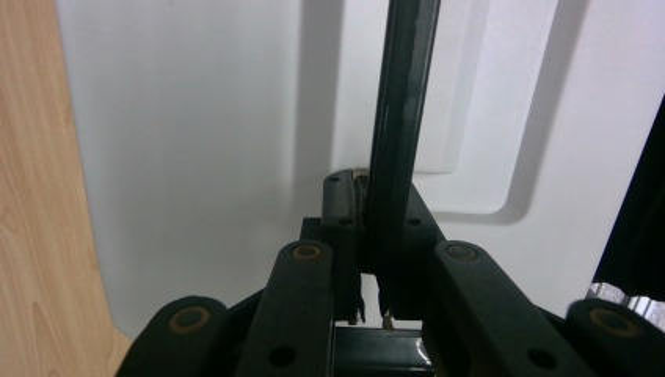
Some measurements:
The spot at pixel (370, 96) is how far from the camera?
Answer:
The spot at pixel (370, 96) sits 0.146 metres from the camera.
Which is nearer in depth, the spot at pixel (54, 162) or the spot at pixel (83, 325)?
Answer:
Of the spot at pixel (54, 162) and the spot at pixel (83, 325), the lower depth value goes to the spot at pixel (54, 162).
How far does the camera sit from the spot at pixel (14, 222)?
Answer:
The picture puts the spot at pixel (14, 222) at a depth of 0.258 metres.
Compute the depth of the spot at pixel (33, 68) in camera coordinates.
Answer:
Seen from the camera, the spot at pixel (33, 68) lies at a depth of 0.224 metres.
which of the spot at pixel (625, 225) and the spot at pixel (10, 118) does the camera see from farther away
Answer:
Between the spot at pixel (625, 225) and the spot at pixel (10, 118), the one lying at greater depth is the spot at pixel (625, 225).
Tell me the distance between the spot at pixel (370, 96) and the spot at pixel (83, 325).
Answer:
The actual distance between the spot at pixel (370, 96) and the spot at pixel (83, 325) is close to 0.316 metres.
